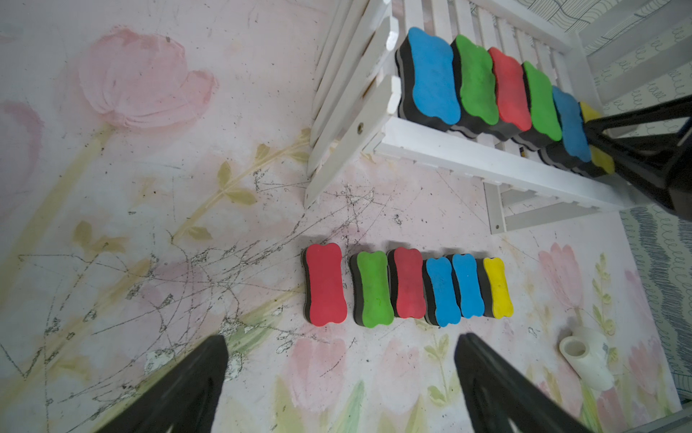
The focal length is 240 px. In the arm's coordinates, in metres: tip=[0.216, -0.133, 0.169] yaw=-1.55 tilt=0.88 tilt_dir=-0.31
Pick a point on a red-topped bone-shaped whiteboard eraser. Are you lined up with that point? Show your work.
Red-topped bone-shaped whiteboard eraser: at (325, 301)
Where the gripper would land if lowered vertically: (283, 322)
Gap right in the image ≈ 0.035 m
Gap up in the image ≈ 0.018 m
Image right, in the arm's axes = (cos(yaw), sin(yaw)) = (cos(-1.55), sin(-1.55)) = (0.021, -1.000)
Image up, in the arm's axes = (-sin(yaw), cos(yaw)) = (1.000, 0.021)
Move = gap right × image right + gap up × image up = 0.035 × (0.021, -1.000) + 0.018 × (1.000, 0.021) = (0.019, -0.035) m
New position = tip + move = (0.216, -0.133) + (0.019, -0.035) = (0.235, -0.168) m
Distance to move = √(0.019² + (-0.035)²) = 0.040 m
Lined up (within 0.02 m)? 0.040 ≥ 0.02, so no
